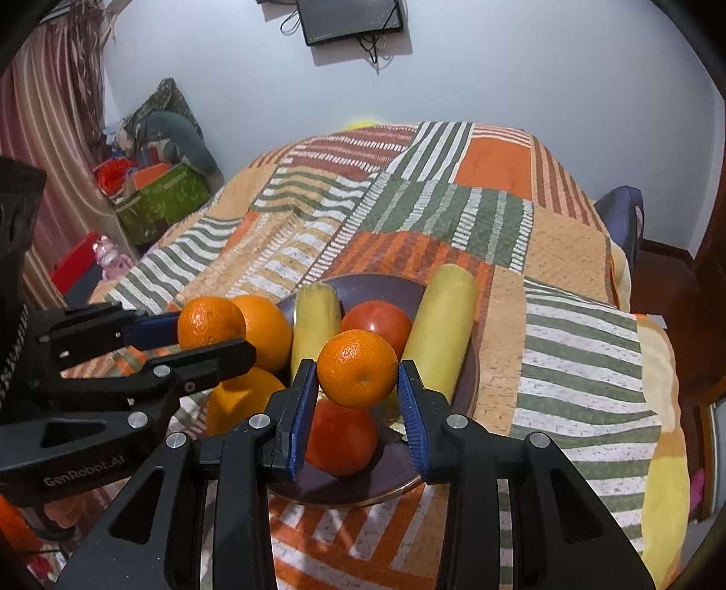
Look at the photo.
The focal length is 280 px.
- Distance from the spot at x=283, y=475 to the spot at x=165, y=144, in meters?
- They're about 1.653m apart.
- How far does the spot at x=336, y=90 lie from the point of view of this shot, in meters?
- It's roughly 0.950m from the lens.
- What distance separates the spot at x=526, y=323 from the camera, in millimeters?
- The depth is 192mm.
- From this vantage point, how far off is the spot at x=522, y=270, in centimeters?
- Roughly 26.4cm from the viewpoint.
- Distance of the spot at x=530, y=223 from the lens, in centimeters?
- Close to 27.5cm.
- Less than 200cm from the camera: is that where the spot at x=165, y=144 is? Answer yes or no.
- yes
